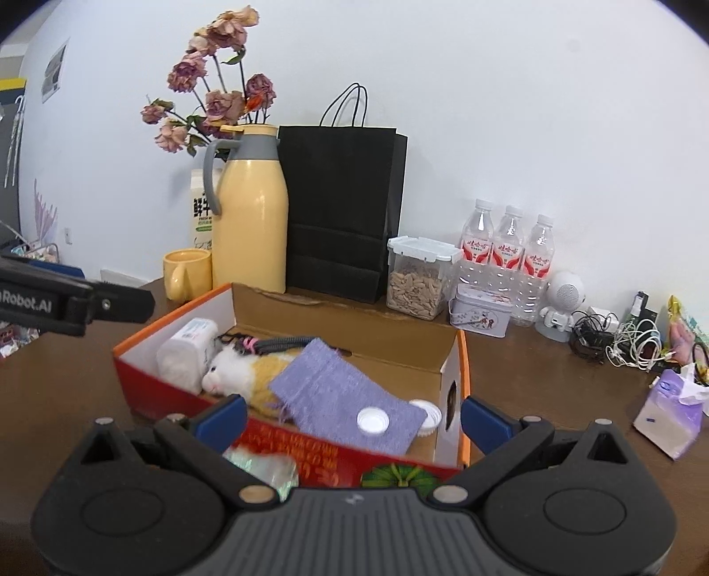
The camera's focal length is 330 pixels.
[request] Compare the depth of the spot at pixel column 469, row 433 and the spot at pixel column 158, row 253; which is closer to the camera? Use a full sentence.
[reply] For the spot at pixel column 469, row 433 versus the spot at pixel column 158, row 253, closer to the camera is the spot at pixel column 469, row 433.
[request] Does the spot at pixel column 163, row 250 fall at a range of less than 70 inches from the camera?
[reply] yep
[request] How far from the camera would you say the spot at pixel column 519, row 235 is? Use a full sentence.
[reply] By my estimate, the spot at pixel column 519, row 235 is 22.4 inches from the camera.
